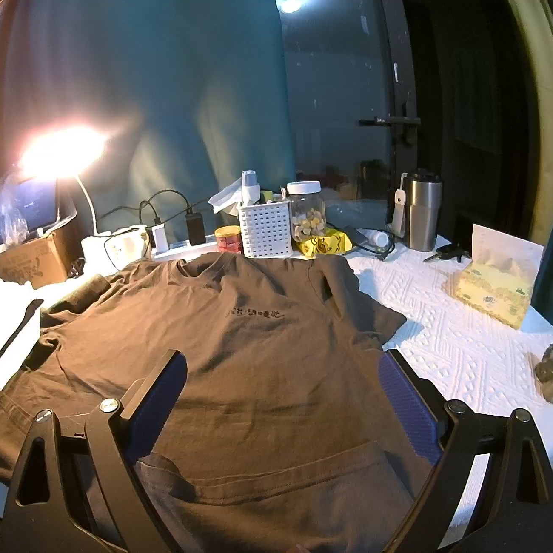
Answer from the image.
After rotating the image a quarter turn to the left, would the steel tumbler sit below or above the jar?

Above

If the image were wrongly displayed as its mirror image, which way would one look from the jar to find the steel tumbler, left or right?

Left

